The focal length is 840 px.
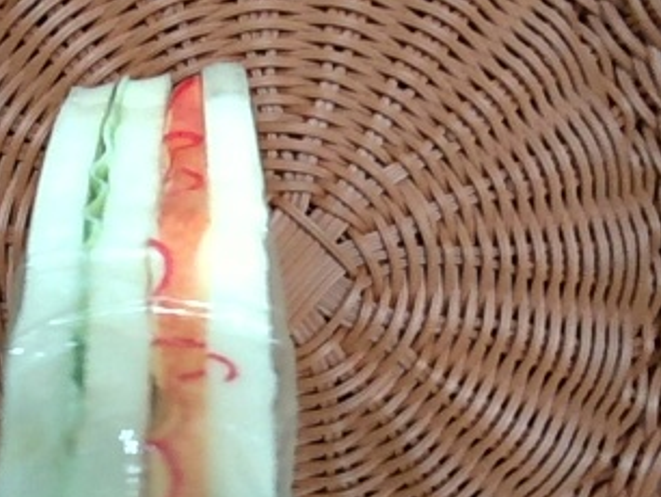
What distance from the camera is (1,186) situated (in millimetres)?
220

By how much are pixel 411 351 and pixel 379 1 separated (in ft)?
0.315

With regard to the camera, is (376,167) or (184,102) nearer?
(184,102)

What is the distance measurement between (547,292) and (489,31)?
0.073 metres

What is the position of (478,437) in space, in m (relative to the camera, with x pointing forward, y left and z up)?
(0.242, -0.041, -0.053)

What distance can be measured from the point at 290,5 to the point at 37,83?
71 millimetres

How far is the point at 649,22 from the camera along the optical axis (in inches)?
9.21

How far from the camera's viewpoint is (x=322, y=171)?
0.766 feet

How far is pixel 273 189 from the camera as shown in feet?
0.758

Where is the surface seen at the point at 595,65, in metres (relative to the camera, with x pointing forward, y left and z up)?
(0.245, -0.071, 0.050)

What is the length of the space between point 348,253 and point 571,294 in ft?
0.204

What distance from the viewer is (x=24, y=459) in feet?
0.460

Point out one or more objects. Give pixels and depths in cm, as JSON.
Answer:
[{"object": "round reddish-brown wicker basket", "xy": [545, 180], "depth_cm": 24.3}, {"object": "sandwich", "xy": [147, 396], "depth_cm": 14.8}]

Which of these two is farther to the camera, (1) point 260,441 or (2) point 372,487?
(2) point 372,487

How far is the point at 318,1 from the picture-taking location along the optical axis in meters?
0.230

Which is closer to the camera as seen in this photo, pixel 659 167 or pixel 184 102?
pixel 184 102

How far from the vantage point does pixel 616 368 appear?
245 mm

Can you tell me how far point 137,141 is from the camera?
18.1cm
